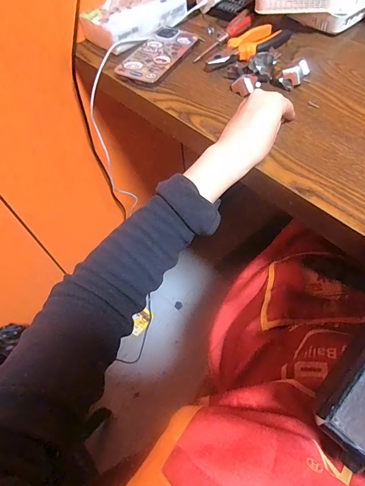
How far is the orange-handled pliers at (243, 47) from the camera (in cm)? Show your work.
Opposite edges: (206, 68), (288, 30)
True size across the view ≈ 13.4 cm
Apparent size = √((288 − 206)² + (68 − 30)²) = 90 px
Focal length ≈ 330 px
Distance = focal length × true size ÷ apparent size = 330 × 13.4 ÷ 90 = 49.1 cm
